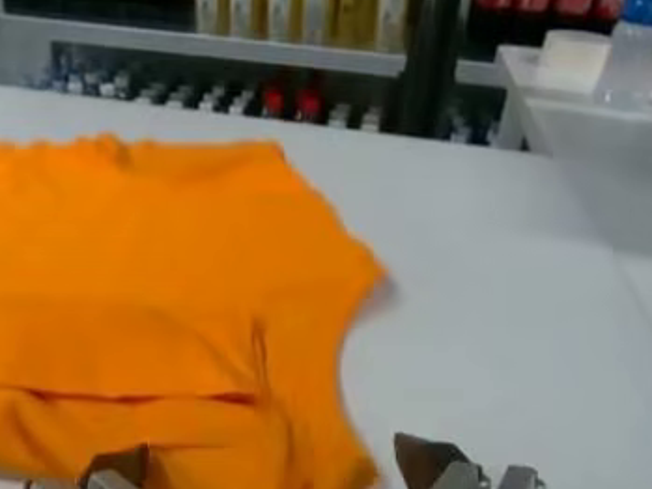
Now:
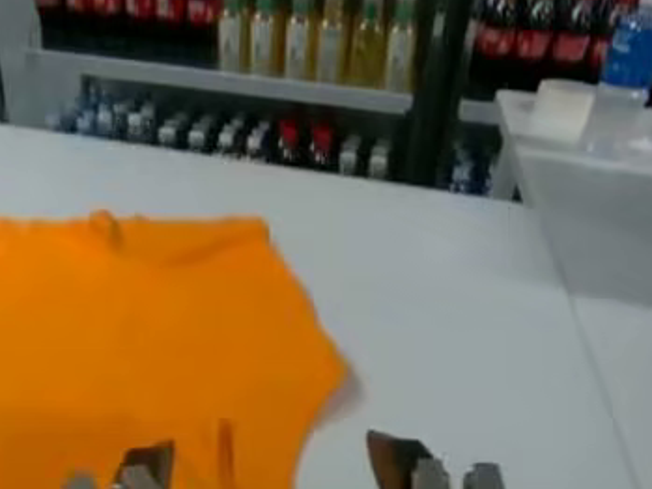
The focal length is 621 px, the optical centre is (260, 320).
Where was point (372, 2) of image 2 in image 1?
out of view
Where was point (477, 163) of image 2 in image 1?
[474, 129]
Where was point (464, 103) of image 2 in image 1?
[461, 63]
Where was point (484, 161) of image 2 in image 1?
[482, 128]
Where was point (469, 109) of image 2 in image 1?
[467, 69]
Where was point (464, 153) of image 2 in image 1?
[460, 120]
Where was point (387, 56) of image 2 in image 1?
[378, 13]
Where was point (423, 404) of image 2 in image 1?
[446, 383]
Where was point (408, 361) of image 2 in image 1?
[423, 330]
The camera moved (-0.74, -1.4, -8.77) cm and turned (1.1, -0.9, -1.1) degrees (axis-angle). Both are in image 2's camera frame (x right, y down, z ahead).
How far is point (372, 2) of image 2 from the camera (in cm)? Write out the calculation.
In image 1: out of view, so can't triangulate
Estimated depth ≈ 123.6 cm
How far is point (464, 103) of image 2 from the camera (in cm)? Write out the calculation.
In image 1: (461, 63)
Lens distortion: small
With the camera's turn undone = (461, 63) rotated by (-1.1, 0.9, 1.1) degrees = (475, 80)
Shift in y = 80 - 103 = -23 px
Pixels from centre = 80 - 320 = -240 px
Depth = (focal length · move down - pixels from centre · move ahead) / shift = (621 · (-1.4) - (-240) · (-8.77)) / (-23) = (-869.4 - 2104.8) / (-23) = -2974.2 / (-23) = 129.3 cm
